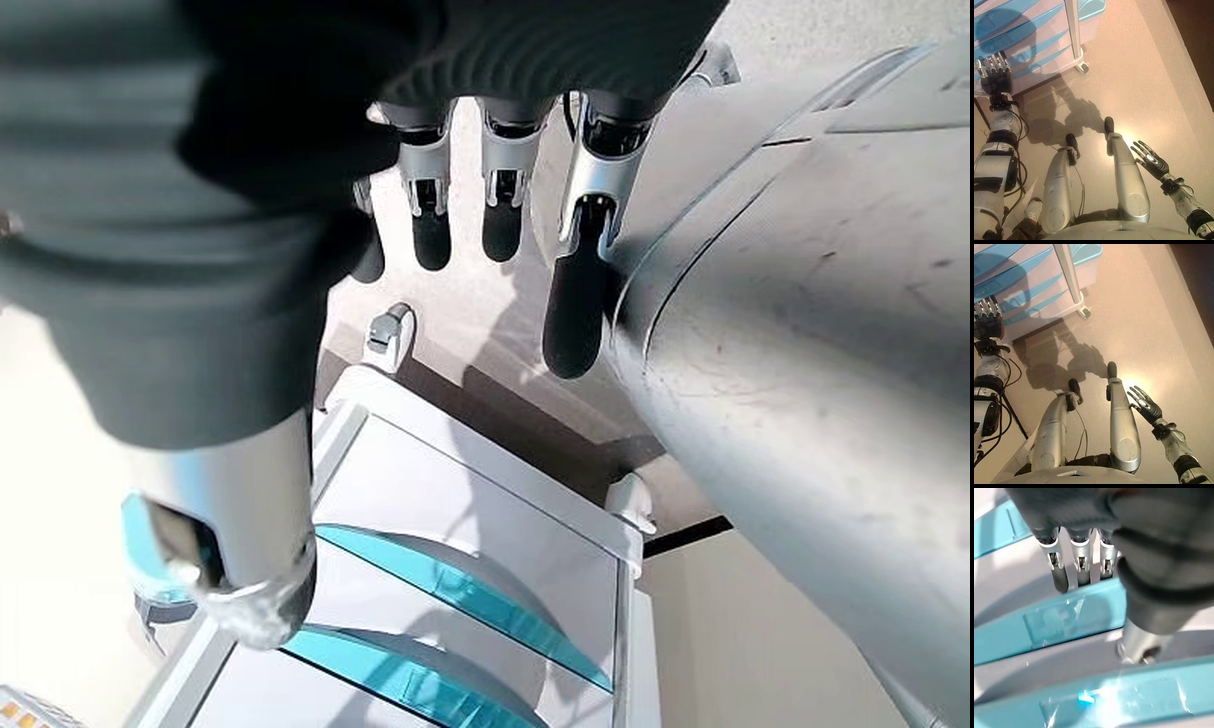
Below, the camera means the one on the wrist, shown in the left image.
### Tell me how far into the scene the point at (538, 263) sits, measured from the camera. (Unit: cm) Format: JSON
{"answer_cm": 72.3}

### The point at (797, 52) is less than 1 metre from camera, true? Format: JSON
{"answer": true}

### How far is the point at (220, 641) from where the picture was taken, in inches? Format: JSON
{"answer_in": 18.5}

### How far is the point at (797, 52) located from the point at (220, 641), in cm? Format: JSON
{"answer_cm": 83.4}

